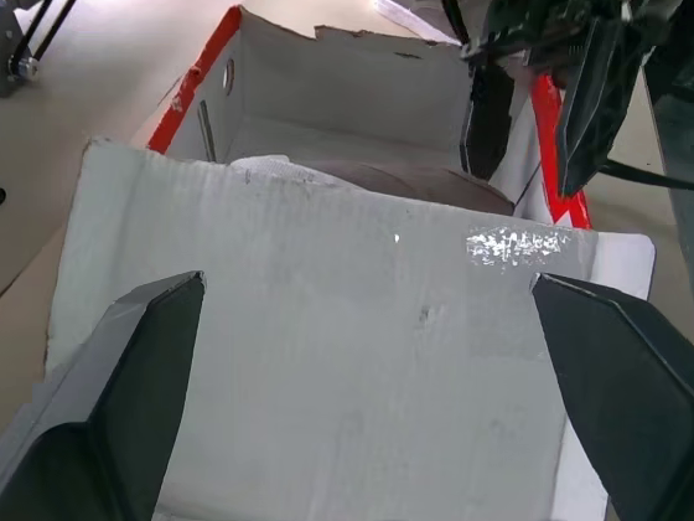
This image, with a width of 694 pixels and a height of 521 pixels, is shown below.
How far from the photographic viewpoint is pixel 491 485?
0.19 meters

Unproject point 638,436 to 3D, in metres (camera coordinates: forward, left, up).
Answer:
(0.071, -0.042, -0.026)

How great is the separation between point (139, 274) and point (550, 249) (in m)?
0.16

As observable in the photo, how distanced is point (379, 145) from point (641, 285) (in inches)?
8.06

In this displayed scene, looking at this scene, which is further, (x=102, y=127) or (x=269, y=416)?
(x=102, y=127)

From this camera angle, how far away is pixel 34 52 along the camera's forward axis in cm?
33.6

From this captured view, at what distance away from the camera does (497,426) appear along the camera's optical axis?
19.0 cm

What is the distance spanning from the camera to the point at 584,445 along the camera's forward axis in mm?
84

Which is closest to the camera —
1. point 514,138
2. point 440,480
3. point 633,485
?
point 633,485

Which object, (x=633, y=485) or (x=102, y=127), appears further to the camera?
(x=102, y=127)

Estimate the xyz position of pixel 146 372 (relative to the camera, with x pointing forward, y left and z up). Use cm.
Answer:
(7.1, 3.0, -1.7)

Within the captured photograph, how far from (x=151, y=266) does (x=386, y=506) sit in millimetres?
134

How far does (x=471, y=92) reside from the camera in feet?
0.92

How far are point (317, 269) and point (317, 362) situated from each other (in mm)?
37

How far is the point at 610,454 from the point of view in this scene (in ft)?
0.25

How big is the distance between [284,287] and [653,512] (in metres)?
0.15

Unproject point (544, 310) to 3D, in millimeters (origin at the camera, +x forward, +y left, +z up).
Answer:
(97, -39, -10)

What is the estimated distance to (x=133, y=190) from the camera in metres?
0.20

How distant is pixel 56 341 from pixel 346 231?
123mm

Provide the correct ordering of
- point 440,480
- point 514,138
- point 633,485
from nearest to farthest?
point 633,485, point 440,480, point 514,138

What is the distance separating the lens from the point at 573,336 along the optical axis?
8.9cm

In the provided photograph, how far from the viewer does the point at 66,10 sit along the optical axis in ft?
1.17

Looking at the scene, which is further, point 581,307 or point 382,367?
point 382,367
